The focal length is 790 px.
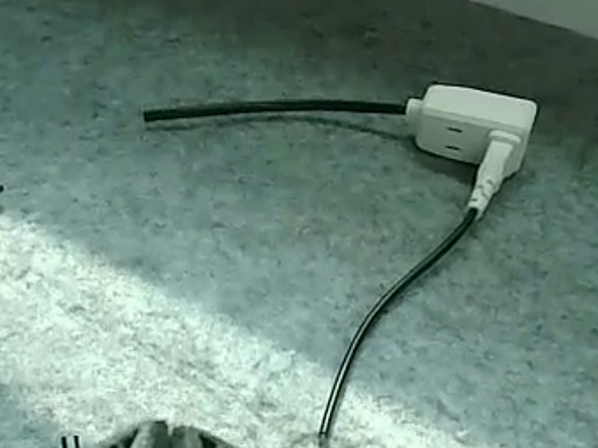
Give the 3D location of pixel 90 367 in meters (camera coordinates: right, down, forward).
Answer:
(-0.076, 0.052, 0.281)

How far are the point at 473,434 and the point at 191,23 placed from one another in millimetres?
269

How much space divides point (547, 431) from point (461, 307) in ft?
0.187

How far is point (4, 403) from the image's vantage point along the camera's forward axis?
26.8 centimetres

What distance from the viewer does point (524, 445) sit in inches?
10.88

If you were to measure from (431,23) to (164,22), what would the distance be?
145 mm

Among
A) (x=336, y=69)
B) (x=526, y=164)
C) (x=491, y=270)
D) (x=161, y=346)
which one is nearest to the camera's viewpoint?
(x=161, y=346)

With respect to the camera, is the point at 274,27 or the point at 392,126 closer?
the point at 392,126

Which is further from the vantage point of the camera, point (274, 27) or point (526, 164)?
point (274, 27)

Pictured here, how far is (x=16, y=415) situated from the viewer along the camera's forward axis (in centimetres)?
26.5

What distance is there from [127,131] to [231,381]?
5.73 inches

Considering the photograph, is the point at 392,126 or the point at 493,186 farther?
the point at 392,126

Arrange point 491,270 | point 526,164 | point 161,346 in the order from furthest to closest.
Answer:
point 526,164
point 491,270
point 161,346

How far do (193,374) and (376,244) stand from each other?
0.325 feet

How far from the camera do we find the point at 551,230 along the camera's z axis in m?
0.346

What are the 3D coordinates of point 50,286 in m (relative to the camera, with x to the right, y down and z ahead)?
(-0.098, 0.024, 0.304)

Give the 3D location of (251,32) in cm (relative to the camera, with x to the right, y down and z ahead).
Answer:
(-2.6, -10.2, 43.4)

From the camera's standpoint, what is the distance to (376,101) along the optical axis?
15.85 inches

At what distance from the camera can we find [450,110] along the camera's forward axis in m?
0.364

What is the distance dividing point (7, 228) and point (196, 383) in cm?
11.0

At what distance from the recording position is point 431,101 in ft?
1.206

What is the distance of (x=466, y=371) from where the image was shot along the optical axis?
29.5 cm

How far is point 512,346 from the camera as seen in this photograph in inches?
11.97
